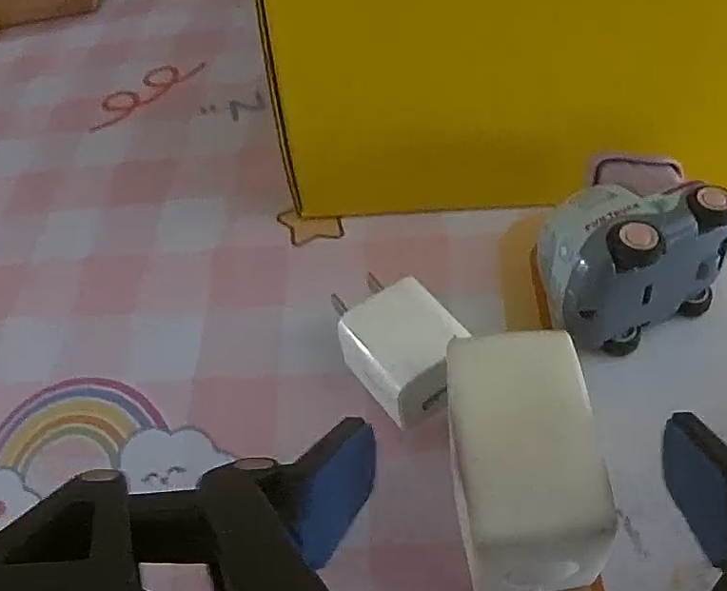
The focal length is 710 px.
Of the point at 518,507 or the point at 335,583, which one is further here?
the point at 335,583

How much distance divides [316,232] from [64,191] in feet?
0.377

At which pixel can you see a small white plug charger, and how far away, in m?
(399, 349), 0.182 m

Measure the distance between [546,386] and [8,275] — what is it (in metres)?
0.204

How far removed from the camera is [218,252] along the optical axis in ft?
0.799

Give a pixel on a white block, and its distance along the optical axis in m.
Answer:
[527, 459], 0.141 m

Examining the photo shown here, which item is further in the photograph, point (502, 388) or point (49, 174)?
point (49, 174)

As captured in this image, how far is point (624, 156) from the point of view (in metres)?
0.203

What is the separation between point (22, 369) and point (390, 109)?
14.9 cm

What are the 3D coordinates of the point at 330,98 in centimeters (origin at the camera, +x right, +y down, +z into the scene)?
(-1.1, -5.9, 20.9)

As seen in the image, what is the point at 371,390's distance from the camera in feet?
0.641

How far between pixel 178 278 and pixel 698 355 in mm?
171

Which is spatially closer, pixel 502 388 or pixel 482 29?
pixel 502 388

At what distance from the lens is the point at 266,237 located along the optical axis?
0.809 feet

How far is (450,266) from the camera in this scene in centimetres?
22.9

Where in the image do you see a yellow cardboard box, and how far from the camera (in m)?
[599, 49], 0.190 m

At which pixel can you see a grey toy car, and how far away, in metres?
[632, 268], 0.175 metres

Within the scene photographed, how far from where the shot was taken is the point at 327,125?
0.217m

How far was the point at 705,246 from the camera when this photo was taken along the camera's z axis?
0.185m

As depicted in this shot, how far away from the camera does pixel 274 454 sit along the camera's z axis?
0.634 feet

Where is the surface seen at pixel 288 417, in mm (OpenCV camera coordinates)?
(-22, 34, 200)
